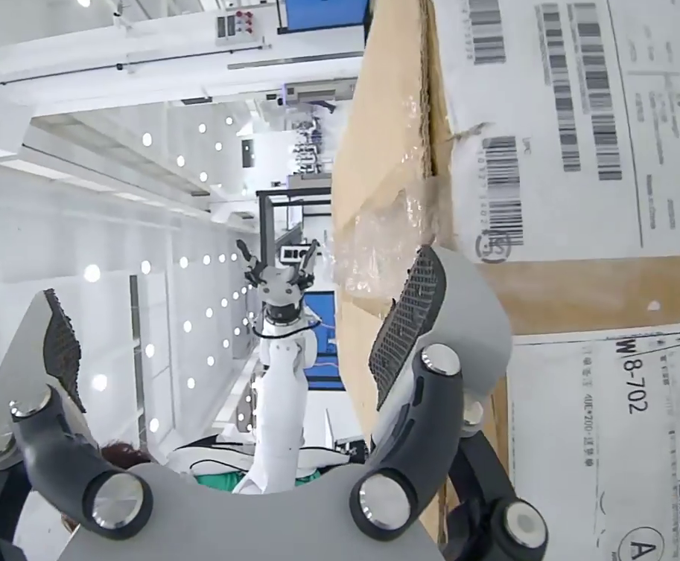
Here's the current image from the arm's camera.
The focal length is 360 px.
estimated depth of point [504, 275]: 14.0 cm
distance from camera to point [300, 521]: 5.7 cm
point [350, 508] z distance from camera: 6.0 cm
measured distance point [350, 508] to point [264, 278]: 53.7 cm
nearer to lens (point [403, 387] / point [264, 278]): point [403, 387]
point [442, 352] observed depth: 8.6 cm
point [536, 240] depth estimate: 14.0 cm
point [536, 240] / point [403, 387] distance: 8.9 cm
